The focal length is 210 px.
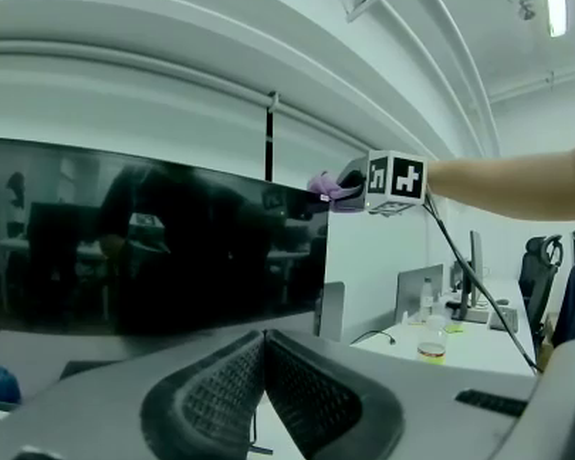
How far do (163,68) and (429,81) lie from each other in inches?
55.97

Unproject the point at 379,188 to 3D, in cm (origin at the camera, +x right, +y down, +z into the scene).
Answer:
(13.3, -5.9, 29.7)

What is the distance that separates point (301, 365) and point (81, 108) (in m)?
0.899

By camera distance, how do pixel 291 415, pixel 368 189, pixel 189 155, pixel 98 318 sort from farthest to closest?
1. pixel 189 155
2. pixel 368 189
3. pixel 98 318
4. pixel 291 415

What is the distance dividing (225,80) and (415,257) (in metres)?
1.876

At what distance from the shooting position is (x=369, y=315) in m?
1.265

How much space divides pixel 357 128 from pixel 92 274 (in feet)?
4.466

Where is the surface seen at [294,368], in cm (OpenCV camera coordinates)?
(0.4, 6.0, 8.5)

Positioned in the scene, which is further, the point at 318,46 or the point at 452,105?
the point at 452,105

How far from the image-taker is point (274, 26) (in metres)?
0.693

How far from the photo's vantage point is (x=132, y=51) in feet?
1.739

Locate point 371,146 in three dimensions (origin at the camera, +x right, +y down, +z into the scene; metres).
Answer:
(0.577, -0.561, 1.375)

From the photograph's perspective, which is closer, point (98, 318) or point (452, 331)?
point (98, 318)

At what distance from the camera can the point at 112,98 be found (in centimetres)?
52.5

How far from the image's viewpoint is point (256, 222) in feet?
1.128

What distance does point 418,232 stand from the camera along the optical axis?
1.808 metres

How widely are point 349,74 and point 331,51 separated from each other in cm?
18.3

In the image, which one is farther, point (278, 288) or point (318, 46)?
point (318, 46)

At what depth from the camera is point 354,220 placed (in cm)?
121.5

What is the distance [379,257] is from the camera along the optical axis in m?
1.358

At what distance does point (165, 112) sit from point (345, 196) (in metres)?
0.693

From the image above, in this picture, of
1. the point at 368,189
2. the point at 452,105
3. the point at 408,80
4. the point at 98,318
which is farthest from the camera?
the point at 452,105

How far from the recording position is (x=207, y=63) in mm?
674
